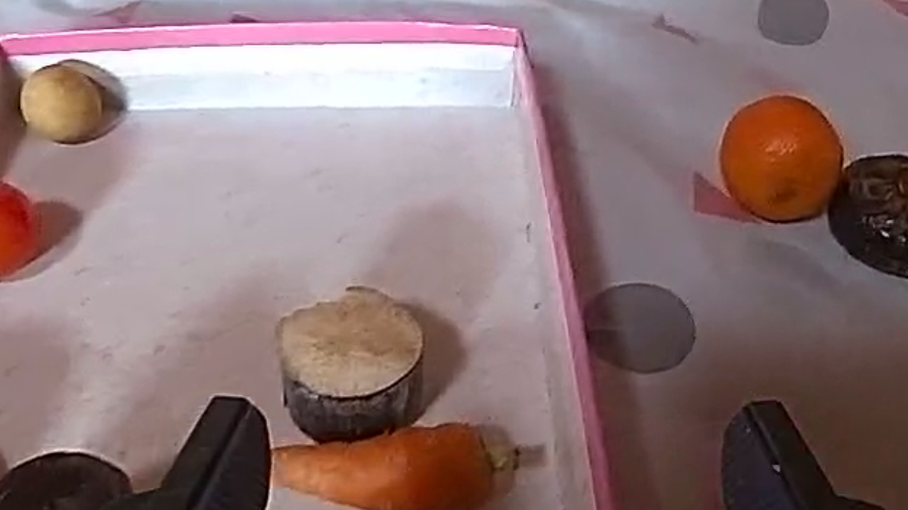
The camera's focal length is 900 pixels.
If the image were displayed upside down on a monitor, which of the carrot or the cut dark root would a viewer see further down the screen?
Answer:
The cut dark root.
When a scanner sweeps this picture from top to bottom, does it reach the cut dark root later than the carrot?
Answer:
No.
